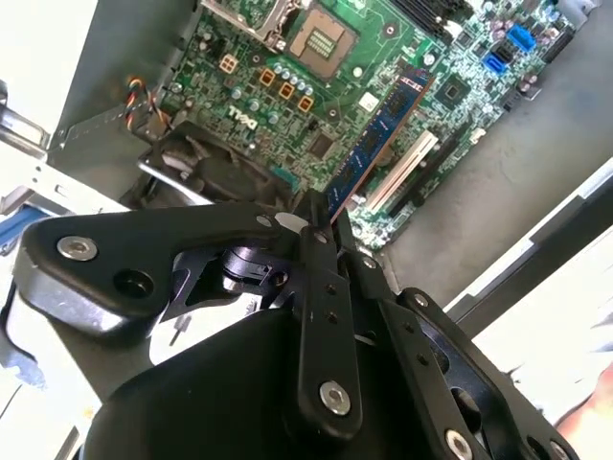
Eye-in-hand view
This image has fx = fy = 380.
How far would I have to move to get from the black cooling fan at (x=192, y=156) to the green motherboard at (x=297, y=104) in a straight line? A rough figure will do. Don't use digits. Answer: One hundred sixteen millimetres
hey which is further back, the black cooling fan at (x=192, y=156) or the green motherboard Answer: The green motherboard
